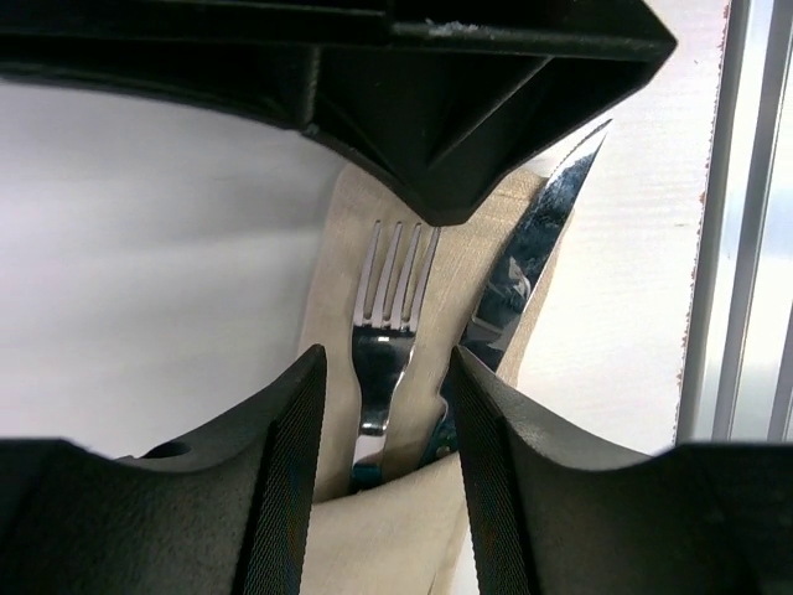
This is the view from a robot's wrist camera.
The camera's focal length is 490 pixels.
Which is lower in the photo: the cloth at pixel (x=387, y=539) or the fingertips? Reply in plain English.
The cloth at pixel (x=387, y=539) is lower in the photo.
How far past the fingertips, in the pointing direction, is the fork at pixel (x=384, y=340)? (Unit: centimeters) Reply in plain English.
The approach depth from the fingertips to the fork at pixel (x=384, y=340) is about 1.8 centimeters.
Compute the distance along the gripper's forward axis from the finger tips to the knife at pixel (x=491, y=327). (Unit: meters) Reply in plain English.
The approach-axis offset between the TCP and the knife at pixel (x=491, y=327) is 0.022 meters.
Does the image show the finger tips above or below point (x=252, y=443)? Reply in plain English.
In the image, the finger tips are above point (x=252, y=443).
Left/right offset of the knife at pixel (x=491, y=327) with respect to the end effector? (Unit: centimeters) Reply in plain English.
Taken left-right from the claw, the knife at pixel (x=491, y=327) is located 3.7 centimeters to the right.
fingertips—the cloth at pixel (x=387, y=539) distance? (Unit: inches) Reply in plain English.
From the end effector fingertips to the cloth at pixel (x=387, y=539) it is 3.7 inches.
